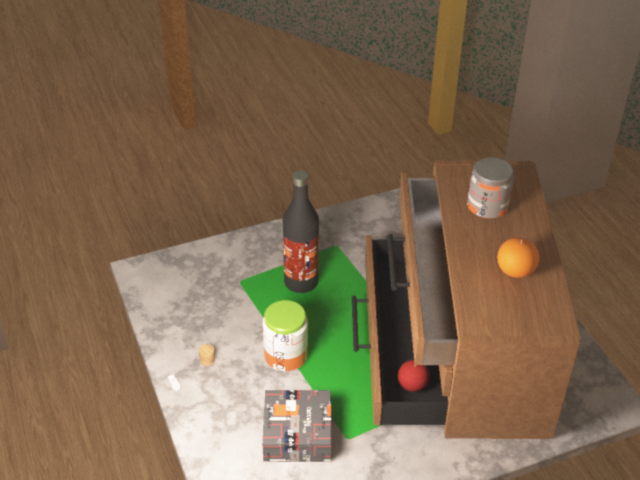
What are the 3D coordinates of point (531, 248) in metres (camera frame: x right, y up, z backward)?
(0.380, -0.015, -1.785)

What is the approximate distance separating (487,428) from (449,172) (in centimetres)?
52.6

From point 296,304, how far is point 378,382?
0.23 metres

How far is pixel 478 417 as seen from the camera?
1.85 meters

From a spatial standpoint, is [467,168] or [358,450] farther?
[467,168]

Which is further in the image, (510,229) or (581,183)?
(581,183)

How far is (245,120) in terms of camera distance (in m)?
4.24

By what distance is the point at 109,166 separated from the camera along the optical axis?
4.00 m

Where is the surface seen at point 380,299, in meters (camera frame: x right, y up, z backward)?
(0.130, -0.128, -2.140)

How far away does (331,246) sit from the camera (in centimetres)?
228.5

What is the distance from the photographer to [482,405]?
1.82 m

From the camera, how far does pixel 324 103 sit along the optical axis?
4334 mm

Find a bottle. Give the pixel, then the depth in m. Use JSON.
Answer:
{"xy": [301, 239], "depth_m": 2.066}

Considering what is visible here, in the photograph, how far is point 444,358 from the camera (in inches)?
69.65

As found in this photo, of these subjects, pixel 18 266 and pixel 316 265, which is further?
pixel 18 266

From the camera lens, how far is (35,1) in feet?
16.28

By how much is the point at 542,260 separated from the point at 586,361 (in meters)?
0.31

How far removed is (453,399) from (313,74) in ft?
9.50
